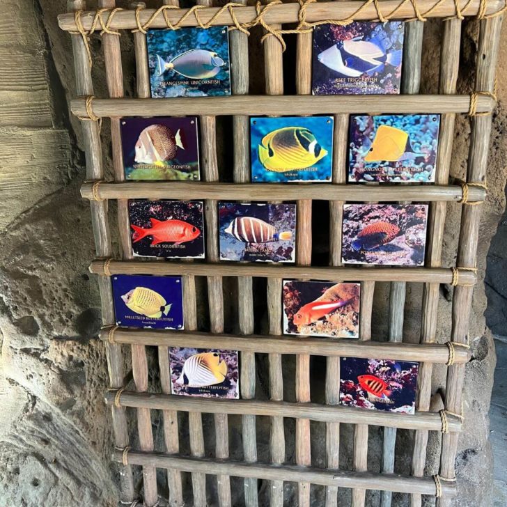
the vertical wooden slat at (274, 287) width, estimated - 4cm
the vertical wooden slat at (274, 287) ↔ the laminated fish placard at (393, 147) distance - 55cm
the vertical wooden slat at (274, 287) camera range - 224cm
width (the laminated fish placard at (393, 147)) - 26cm
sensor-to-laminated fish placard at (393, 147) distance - 212cm
